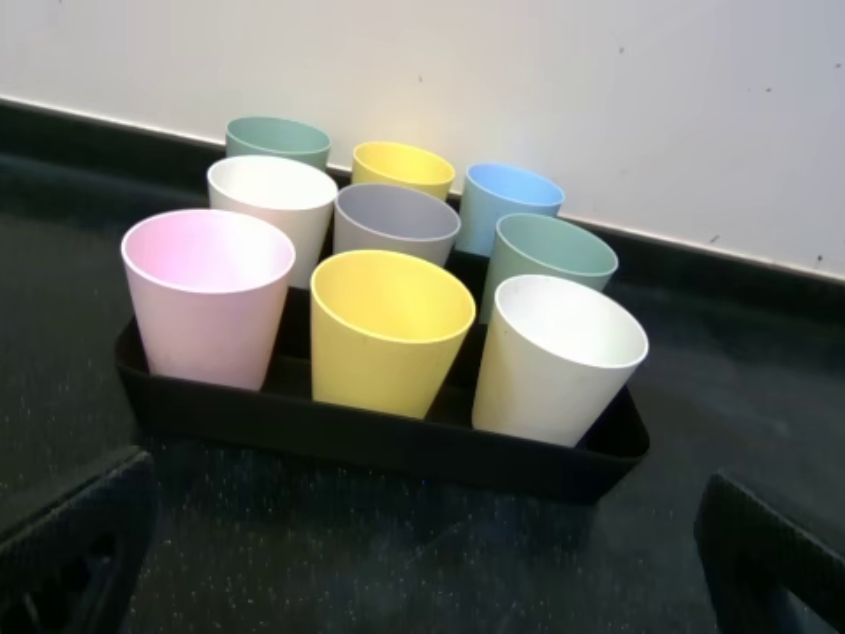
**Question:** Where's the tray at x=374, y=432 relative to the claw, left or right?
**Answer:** left

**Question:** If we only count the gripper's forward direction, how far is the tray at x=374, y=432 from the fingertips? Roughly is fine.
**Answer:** 0.14 m

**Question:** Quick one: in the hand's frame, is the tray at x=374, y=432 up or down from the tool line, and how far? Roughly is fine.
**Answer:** down: 0.09 m

